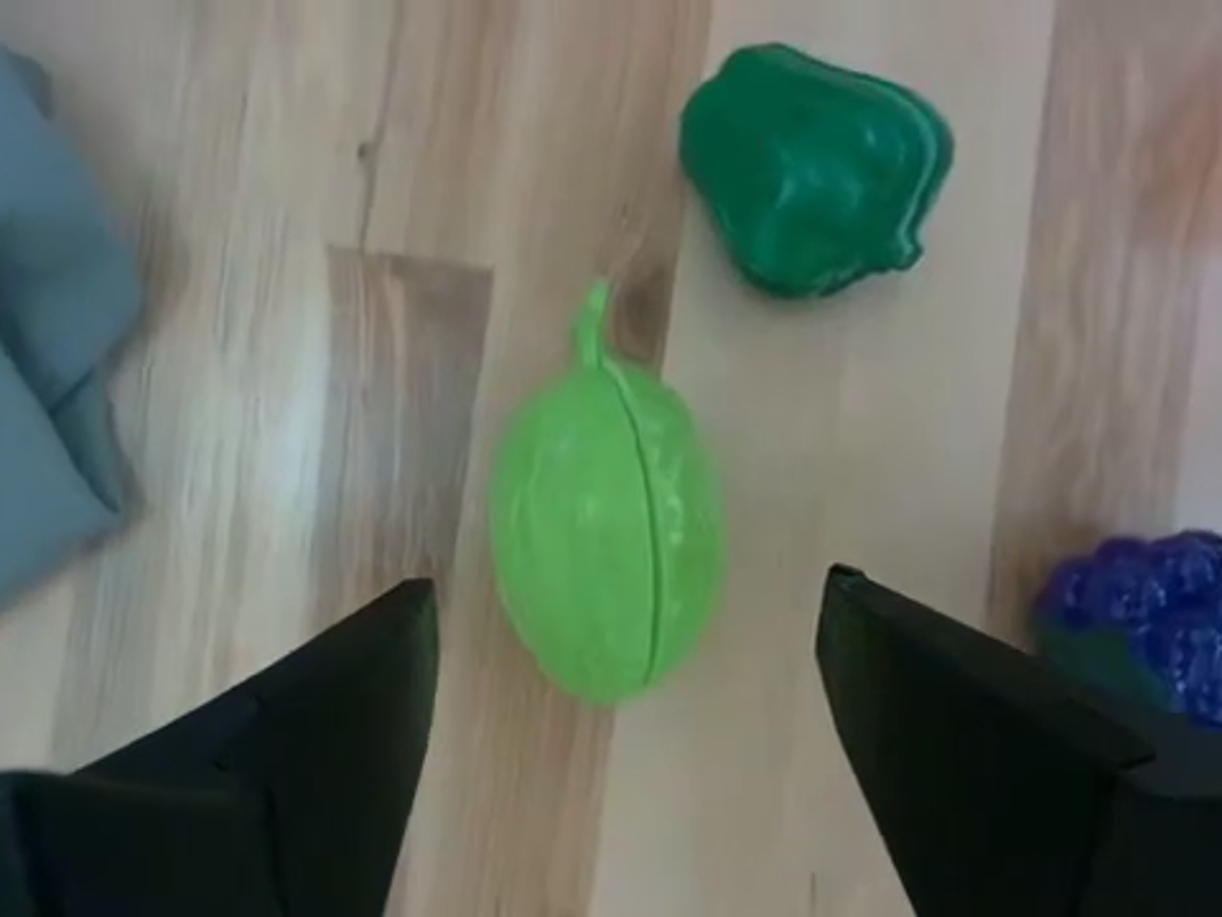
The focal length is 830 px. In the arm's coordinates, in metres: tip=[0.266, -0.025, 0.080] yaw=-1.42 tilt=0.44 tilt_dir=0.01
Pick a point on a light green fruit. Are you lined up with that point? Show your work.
Light green fruit: at (607, 533)
Where the gripper would land: (583, 590)
Offset right in the picture ≈ 0.005 m
Offset up in the picture ≈ 0.010 m
Picture right, in the arm's axes = (cos(yaw), sin(yaw)) = (cos(-1.42), sin(-1.42)) = (0.150, -0.989)
Picture up, in the arm's axes = (-sin(yaw), cos(yaw)) = (0.989, 0.150)
Move = offset right × picture right + offset up × picture up = 0.005 × (0.150, -0.989) + 0.010 × (0.989, 0.150) = (0.011, -0.003) m
Goal = tip + move = (0.266, -0.025) + (0.011, -0.003) = (0.277, -0.028) m
Length of the move = √(0.011² + (-0.003)²) = 0.011 m
Lined up (within 0.02 m)? 0.011 < 0.02, so yes
